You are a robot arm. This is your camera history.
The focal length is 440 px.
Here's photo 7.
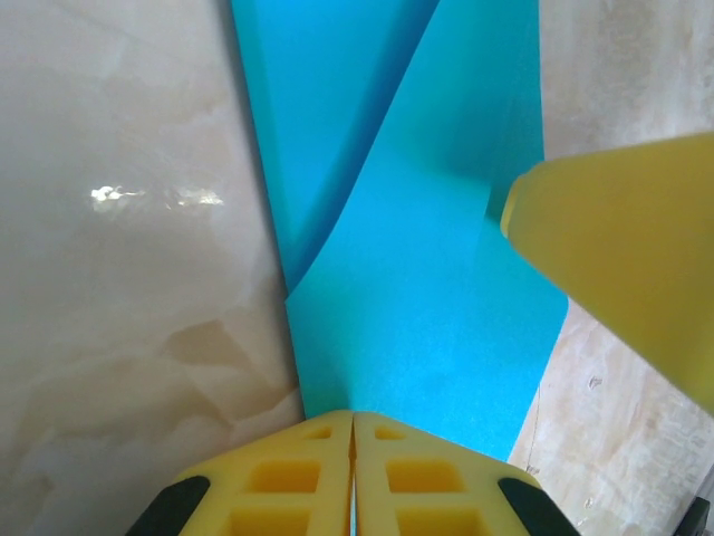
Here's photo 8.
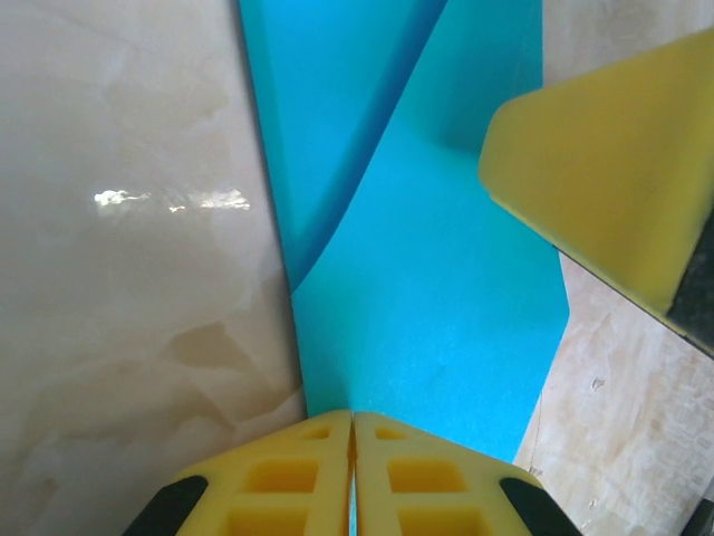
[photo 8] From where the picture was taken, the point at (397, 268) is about 9.7 cm away.
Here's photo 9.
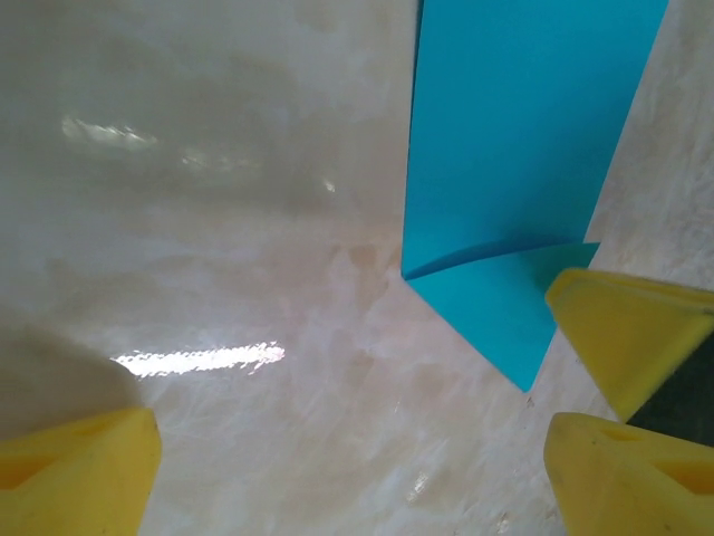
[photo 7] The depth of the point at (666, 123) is 18.9 cm.
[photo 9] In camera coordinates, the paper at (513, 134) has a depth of 15.2 cm.
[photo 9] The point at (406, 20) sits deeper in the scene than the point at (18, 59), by 4.2 cm.
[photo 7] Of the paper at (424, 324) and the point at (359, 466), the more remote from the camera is the paper at (424, 324).
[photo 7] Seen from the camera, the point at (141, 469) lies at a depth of 6.9 cm.
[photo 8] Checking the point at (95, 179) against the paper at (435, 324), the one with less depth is the point at (95, 179).
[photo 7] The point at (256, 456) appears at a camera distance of 7.1 cm.
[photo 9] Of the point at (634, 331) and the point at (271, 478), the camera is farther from the point at (271, 478).
